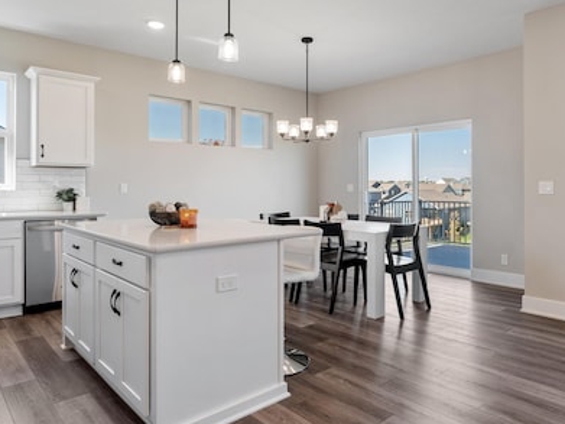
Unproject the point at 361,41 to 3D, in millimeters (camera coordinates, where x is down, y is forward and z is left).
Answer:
(-1907, 4653, -902)

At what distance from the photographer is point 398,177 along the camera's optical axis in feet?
20.5

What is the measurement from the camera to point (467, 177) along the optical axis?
17.9 feet

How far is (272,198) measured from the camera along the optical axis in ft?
21.8

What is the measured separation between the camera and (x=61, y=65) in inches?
186

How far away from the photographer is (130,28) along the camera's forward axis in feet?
14.3

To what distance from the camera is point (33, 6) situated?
388 centimetres

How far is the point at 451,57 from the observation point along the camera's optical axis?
5190mm

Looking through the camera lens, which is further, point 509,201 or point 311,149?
point 311,149

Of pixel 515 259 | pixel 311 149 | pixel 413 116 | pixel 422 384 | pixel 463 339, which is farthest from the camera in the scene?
pixel 311 149

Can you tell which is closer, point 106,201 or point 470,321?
point 470,321

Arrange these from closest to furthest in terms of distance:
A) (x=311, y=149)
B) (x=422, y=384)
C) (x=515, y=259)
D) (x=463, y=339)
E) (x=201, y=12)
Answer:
(x=422, y=384) → (x=463, y=339) → (x=201, y=12) → (x=515, y=259) → (x=311, y=149)

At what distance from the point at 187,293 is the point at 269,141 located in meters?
4.94

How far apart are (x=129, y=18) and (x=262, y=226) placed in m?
2.73

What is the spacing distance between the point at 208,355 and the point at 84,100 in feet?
11.9

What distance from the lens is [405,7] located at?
12.4 ft

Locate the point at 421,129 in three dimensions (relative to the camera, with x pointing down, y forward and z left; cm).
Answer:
(-118, 590, -200)

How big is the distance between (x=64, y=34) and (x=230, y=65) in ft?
6.39

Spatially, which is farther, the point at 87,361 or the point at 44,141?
the point at 44,141

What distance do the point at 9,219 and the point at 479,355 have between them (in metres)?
4.10

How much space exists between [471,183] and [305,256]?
343cm

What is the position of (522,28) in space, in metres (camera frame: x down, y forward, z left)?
(-1.88, 4.17, -2.47)

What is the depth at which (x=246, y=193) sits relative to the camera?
633 centimetres
